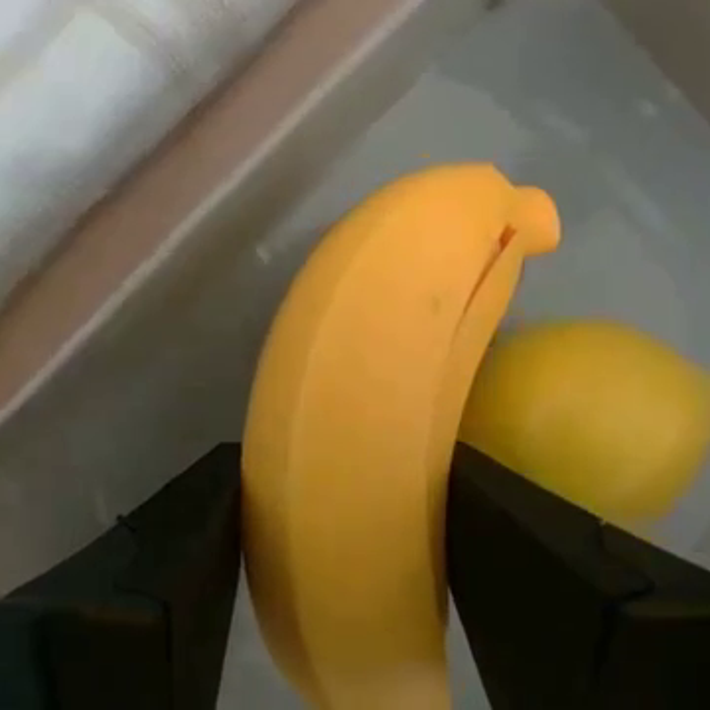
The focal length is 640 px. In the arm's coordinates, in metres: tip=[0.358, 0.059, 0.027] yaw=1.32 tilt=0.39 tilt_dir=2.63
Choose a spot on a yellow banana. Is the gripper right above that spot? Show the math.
Yellow banana: at (371, 397)
Going straight down, the gripper lands at: (336, 464)
Error right in the image ≈ -0.002 m
Error up in the image ≈ 0.013 m
Image right, in the arm's axes = (cos(yaw), sin(yaw)) = (cos(1.32), sin(1.32)) = (0.248, 0.969)
Image up, in the arm's axes = (-sin(yaw), cos(yaw)) = (-0.969, 0.248)
Move = error right × image right + error up × image up = -0.002 × (0.248, 0.969) + 0.013 × (-0.969, 0.248) = (-0.013, 0.001) m
Target = tip + move = (0.358, 0.059) + (-0.013, 0.001) = (0.345, 0.060) m
Distance to move = √((-0.013)² + 0.001²) = 0.013 m
Lined up (within 0.02 m)? 0.013 < 0.02, so yes
